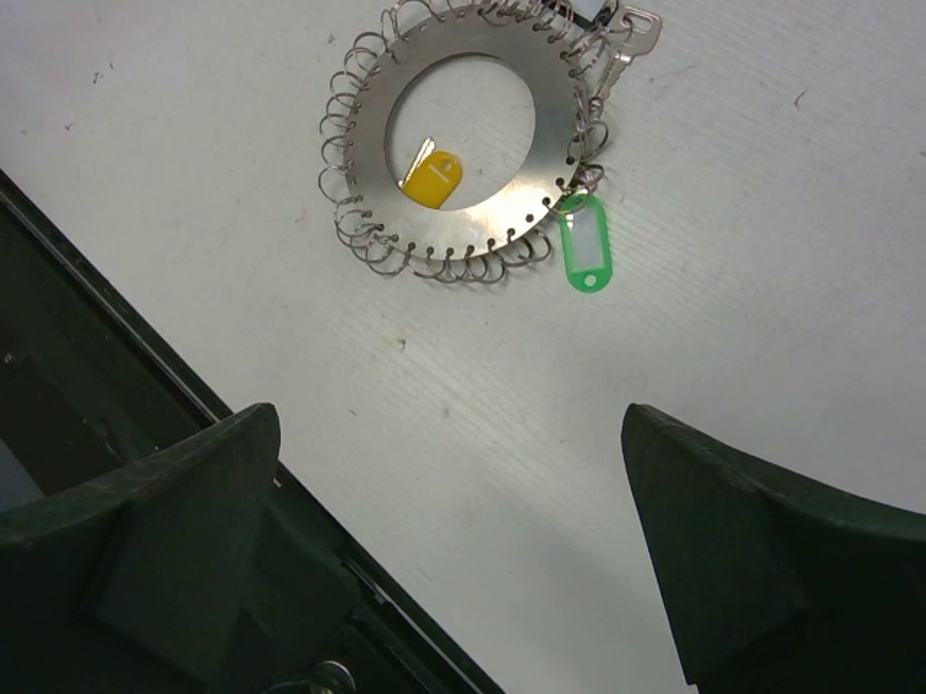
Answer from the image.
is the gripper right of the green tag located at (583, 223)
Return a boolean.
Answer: False
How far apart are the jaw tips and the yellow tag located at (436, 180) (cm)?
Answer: Something like 19 centimetres.
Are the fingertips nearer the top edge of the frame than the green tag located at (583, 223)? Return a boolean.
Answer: False.
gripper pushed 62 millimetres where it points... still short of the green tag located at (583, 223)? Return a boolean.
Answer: True
